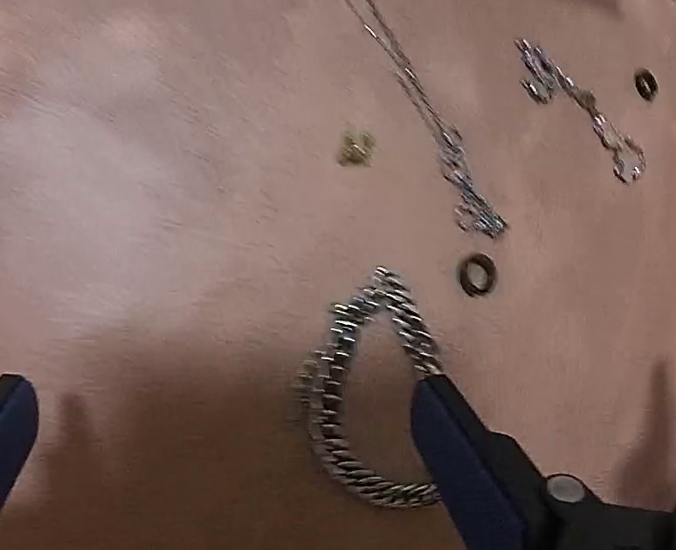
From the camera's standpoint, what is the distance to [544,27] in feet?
0.63

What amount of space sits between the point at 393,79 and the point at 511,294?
0.269 ft

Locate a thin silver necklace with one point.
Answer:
(425, 106)

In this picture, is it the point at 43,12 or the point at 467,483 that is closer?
the point at 467,483

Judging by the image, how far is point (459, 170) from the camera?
0.17 m

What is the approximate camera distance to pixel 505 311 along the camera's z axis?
17.3cm

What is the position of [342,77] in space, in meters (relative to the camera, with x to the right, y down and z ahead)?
(0.003, -0.063, 0.163)

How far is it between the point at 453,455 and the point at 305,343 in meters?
0.07

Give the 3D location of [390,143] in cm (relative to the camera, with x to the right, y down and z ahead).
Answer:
(1.8, -4.2, 16.6)

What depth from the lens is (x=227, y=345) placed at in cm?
14.6

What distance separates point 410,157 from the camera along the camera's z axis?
16.7cm

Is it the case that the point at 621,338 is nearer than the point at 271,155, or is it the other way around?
the point at 271,155

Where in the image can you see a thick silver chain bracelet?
(348, 390)

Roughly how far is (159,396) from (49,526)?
2.16 inches

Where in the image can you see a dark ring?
(478, 271)

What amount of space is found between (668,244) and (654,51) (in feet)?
0.31

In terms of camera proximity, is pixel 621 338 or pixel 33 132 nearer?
pixel 33 132

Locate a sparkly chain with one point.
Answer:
[580,106]

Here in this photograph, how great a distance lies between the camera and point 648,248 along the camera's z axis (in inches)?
7.81

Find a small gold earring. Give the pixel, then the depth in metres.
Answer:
(358,147), 0.162 metres

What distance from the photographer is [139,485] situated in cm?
13.6

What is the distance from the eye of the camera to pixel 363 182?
0.530ft
